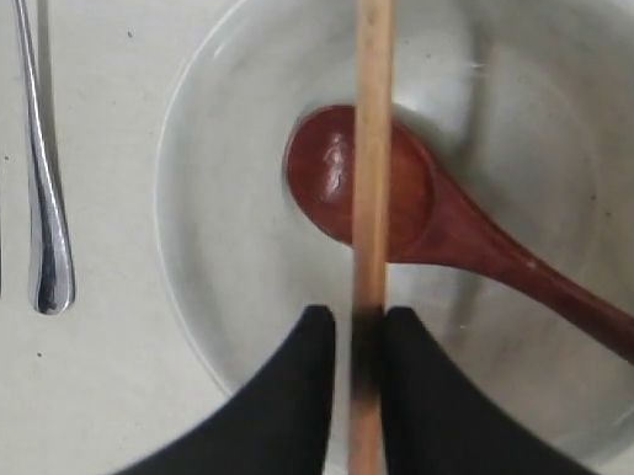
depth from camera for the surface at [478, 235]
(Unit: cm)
Approx. 14.4 cm.
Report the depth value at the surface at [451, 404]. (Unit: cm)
Approx. 8.3 cm.
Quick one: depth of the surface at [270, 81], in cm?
Approx. 15.7 cm.
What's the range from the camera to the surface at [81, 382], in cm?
Approx. 25.0 cm.
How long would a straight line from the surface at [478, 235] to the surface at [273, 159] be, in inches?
Approx. 2.5 in.
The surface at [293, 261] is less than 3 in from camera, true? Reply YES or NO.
NO.
